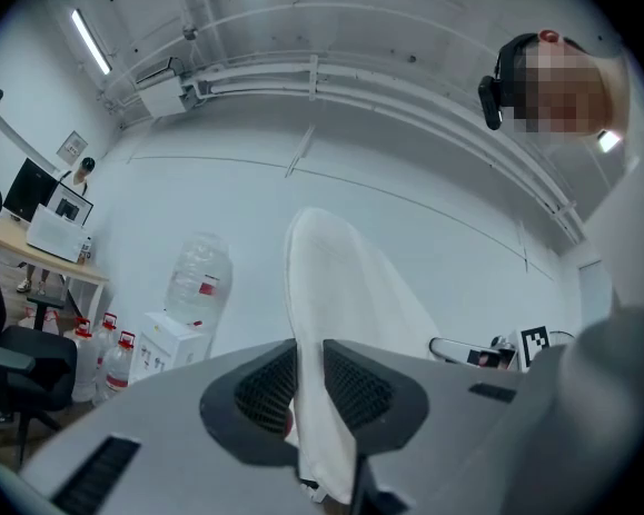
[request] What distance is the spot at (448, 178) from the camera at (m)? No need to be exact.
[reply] Roughly 1.36 m from the viewpoint.
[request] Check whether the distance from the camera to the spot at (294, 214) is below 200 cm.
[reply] Yes
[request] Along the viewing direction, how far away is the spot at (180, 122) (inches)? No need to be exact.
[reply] Maybe 62 in.
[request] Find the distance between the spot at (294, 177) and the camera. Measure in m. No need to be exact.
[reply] I'd say 1.22 m.
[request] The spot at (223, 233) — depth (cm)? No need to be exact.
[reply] Maybe 106 cm.
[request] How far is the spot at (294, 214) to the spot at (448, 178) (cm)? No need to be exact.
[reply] I get 154 cm.
